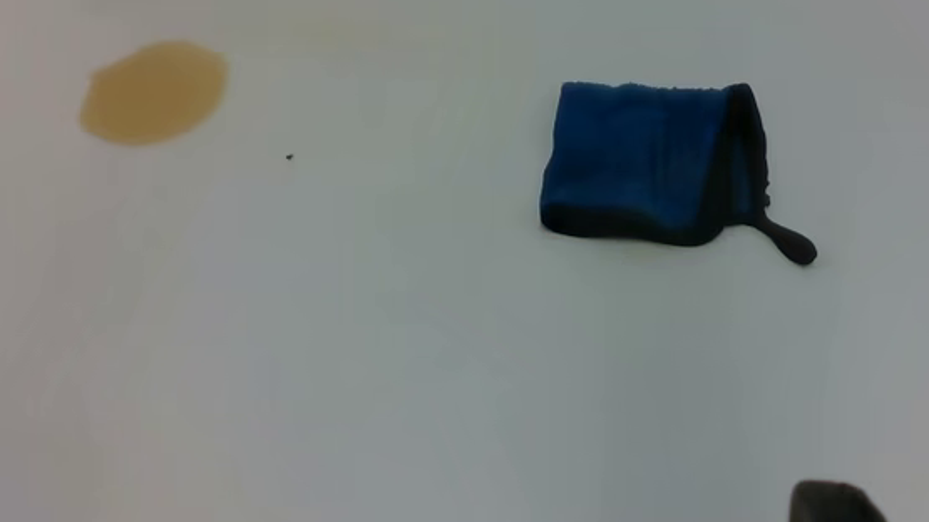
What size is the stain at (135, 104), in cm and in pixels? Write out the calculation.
Physical size ≈ 9.1 cm
Edge pixels: (85, 129), (224, 60)
Apparent size = √((224 − 85)² + (129 − 60)²) = 155 px
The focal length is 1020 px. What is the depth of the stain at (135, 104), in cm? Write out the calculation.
Distance = focal length × physical size ÷ apparent size = 1020 × 9.1 ÷ 155 = 59.9 cm
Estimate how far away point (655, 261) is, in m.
0.550
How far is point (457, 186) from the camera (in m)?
0.580
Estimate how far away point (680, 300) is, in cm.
53.7
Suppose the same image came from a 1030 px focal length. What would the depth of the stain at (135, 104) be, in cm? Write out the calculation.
Distance = focal length × physical size ÷ apparent size = 1030 × 9.1 ÷ 155 = 60.5 cm
